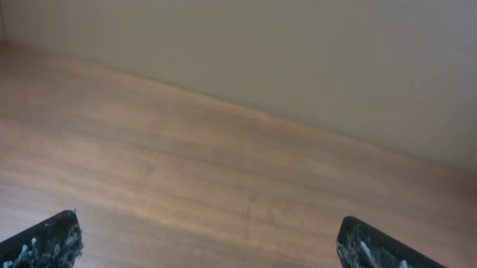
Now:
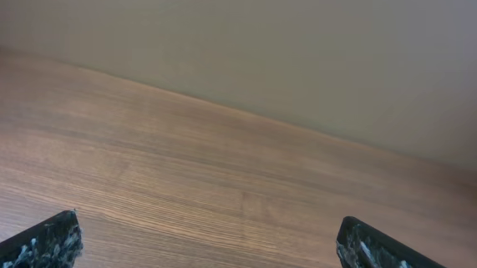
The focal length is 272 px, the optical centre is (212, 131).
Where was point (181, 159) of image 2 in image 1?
[199, 162]
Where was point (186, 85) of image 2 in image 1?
[206, 86]
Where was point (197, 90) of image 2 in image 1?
[216, 90]
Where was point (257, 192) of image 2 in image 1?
[265, 195]
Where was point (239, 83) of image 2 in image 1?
[255, 85]
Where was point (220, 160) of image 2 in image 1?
[233, 163]
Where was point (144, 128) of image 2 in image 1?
[167, 131]
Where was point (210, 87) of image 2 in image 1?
[228, 88]
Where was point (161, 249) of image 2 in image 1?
[180, 244]
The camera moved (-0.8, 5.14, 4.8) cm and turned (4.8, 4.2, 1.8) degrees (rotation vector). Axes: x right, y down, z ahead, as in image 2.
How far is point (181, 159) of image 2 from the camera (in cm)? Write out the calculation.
Same point in image 1: (199, 162)
Lens distortion: small
Without the rotation = (199, 162) rotated by (-4.8, -4.2, -1.8) degrees = (180, 186)
Shift in y = 186 - 159 = 27 px
Pixels from centre = 186 - 131 = 55 px
Depth = (focal length * move down - pixels from centre * move ahead) / shift = (272 * 5.14 - 55 * 4.8) / 27 = (1398.08 - 264) / 27 = 1134.08 / 27 = 42.0 cm
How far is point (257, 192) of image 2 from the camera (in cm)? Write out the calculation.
Same point in image 1: (265, 195)
Lens distortion: small
Without the rotation = (265, 195) rotated by (-4.8, -4.2, -1.8) degrees = (248, 217)
Shift in y = 217 - 192 = 25 px
Pixels from centre = 217 - 131 = 86 px
Depth = (focal length * move down - pixels from centre * move ahead) / shift = (272 * 5.14 - 86 * 4.8) / 25 = (1398.08 - 412.8) / 25 = 985.28 / 25 = 39.4 cm
